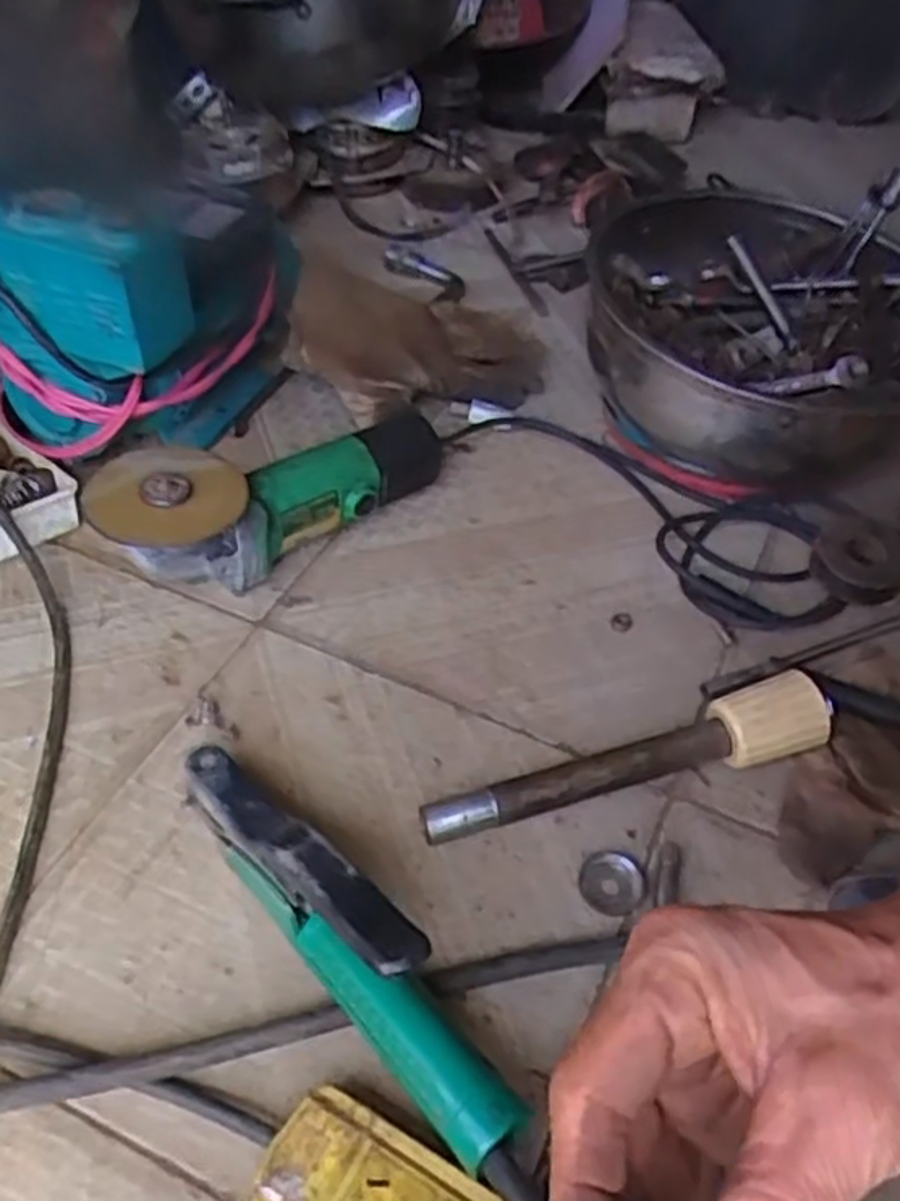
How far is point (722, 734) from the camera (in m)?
0.551
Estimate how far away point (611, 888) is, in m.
0.532
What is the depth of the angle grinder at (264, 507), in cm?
67.6
